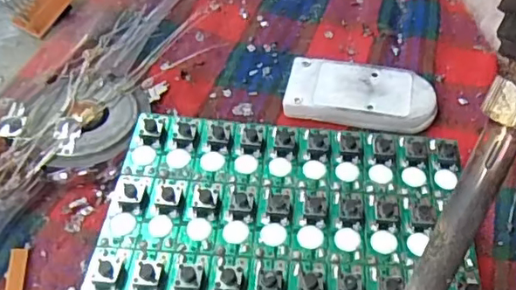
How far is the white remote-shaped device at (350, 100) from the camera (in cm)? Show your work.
Edges: (285, 88), (438, 107)
Actual size: about 5.3 cm
Apparent size = sqrt((438 - 285)^2 + (107 - 88)^2) = 154 px
Focal length: about 560 px
Distance from the camera = focal length * actual size / apparent size = 560 * 5.3 / 154 = 19.3 cm
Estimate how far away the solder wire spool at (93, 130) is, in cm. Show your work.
Edges: (48, 167), (148, 98)
Actual size: about 3.8 cm
Apparent size = sqrt((148 - 48)^2 + (167 - 98)^2) = 121 px
Distance from the camera = focal length * actual size / apparent size = 560 * 3.8 / 121 = 17.6 cm
